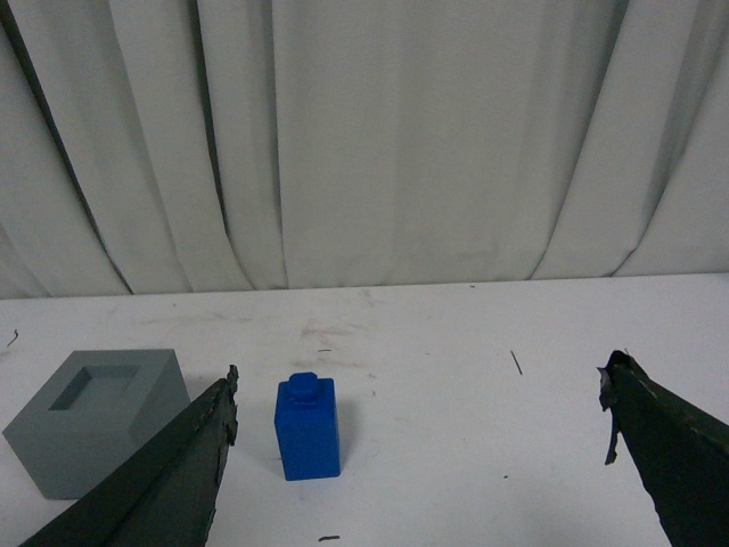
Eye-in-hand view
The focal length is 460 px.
Find the distance between the point at (284, 42) and the camera. Give it in meters.
Answer:
approx. 0.424 m
Which is further into the scene, the point at (619, 248) or the point at (211, 479)?
Answer:
the point at (619, 248)
Of the point at (283, 524) and the point at (676, 374), which has the smaller depth?
Answer:
the point at (283, 524)
What's the distance to the point at (703, 106) from the camera position? Give it in meters.
Answer:
approx. 0.484 m
What is the distance between the point at (676, 374) and the point at (84, 18), measured point to point? Give it in meters.
Answer:
approx. 0.675 m
Depth reading at the point at (84, 18)? Give it in meters.
Answer:
approx. 0.411 m
